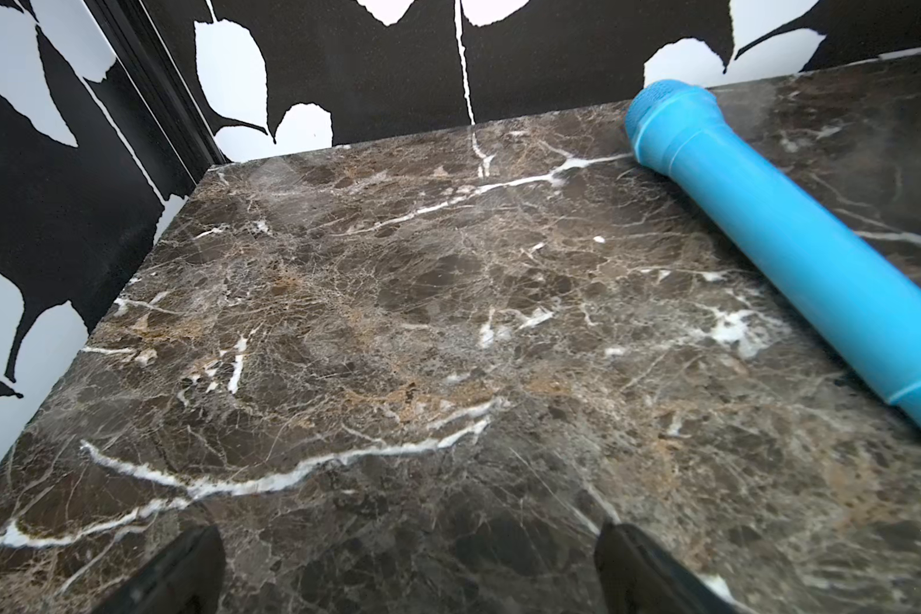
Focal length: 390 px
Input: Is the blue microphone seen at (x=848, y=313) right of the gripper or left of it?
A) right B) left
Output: A) right
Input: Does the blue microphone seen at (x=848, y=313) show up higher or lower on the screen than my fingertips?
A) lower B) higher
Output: B) higher
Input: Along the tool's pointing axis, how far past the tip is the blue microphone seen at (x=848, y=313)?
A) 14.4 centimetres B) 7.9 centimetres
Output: B) 7.9 centimetres
